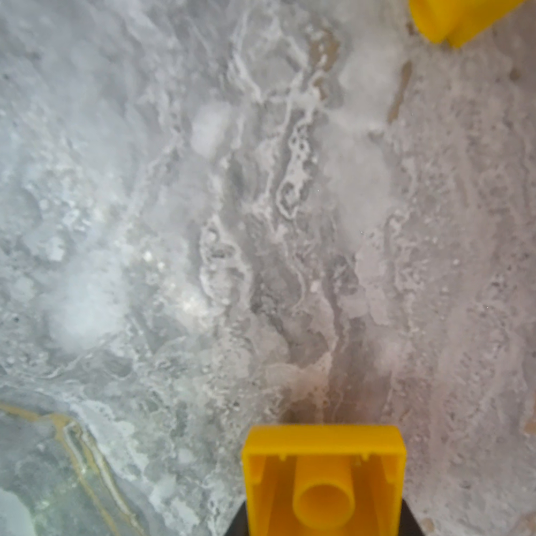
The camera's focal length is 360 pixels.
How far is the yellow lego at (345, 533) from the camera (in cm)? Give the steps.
True size ~ 3.1 cm
Edge pixels: (249, 533), (397, 533)
Size in the image = 397 - 249 = 148 px
Distance from the camera = focal length * true size / size in the image = 360 * 3.1 / 148 = 7.5 cm
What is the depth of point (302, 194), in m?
0.077
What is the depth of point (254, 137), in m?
0.073
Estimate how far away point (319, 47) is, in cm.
6.8
